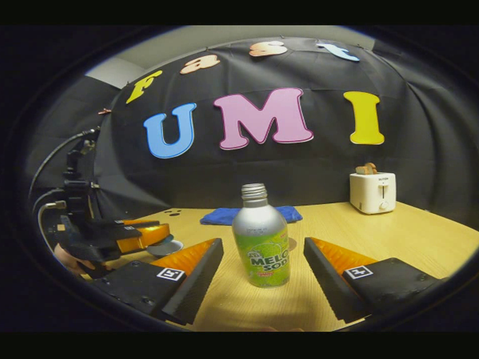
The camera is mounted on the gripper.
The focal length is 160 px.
From the look of it, the bottle is 16.6 cm from the camera.
The real-world width of the bottle is close to 6.4 cm.
